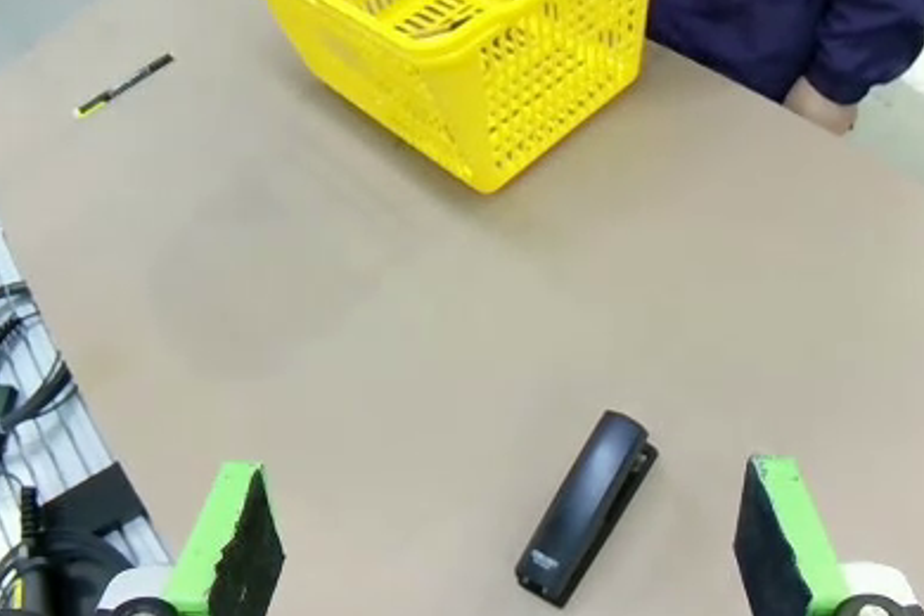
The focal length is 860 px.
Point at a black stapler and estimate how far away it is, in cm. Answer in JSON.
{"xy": [614, 463], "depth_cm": 47.9}
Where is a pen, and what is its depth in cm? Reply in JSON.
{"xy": [103, 100], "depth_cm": 91.9}
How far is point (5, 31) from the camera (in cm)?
299.4
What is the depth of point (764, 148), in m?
0.68
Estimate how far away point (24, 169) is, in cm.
86.7
